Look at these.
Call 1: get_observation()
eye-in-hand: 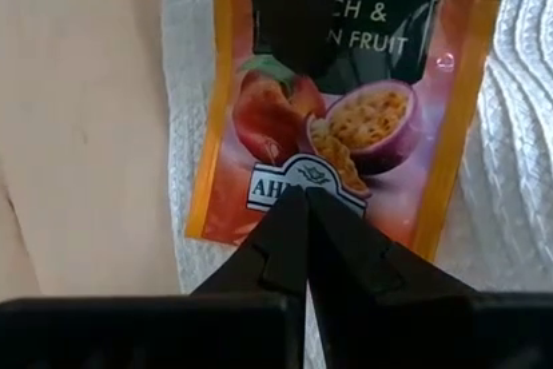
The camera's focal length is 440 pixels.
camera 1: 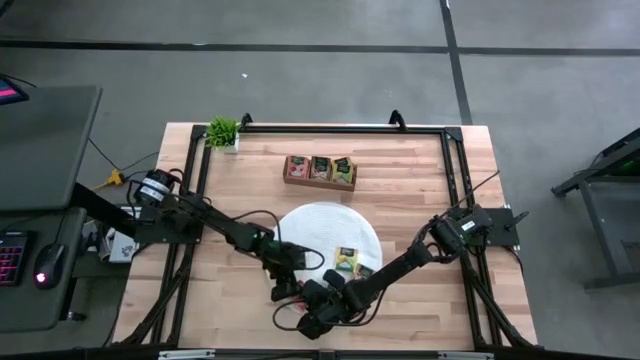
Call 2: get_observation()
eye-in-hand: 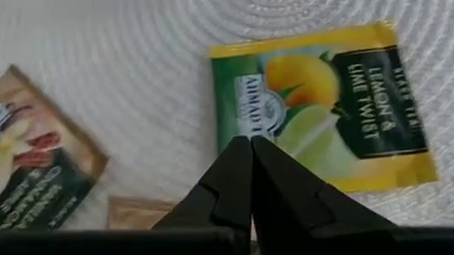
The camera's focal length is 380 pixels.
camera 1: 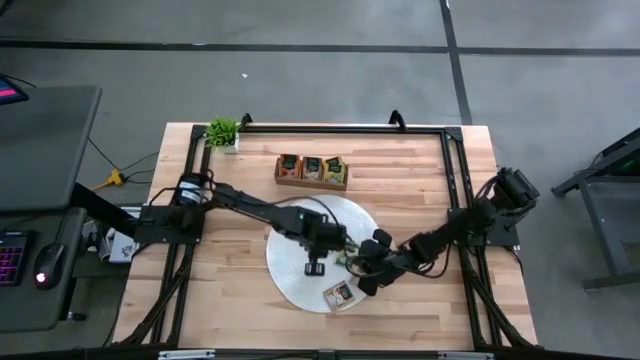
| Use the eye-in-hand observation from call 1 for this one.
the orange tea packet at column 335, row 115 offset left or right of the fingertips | Right 6 millimetres. |
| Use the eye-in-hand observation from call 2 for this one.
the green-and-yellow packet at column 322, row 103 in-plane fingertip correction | Right 28 millimetres; up 0 millimetres. |
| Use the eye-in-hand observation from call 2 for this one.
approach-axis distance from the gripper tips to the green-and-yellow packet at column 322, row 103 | 34 millimetres. |
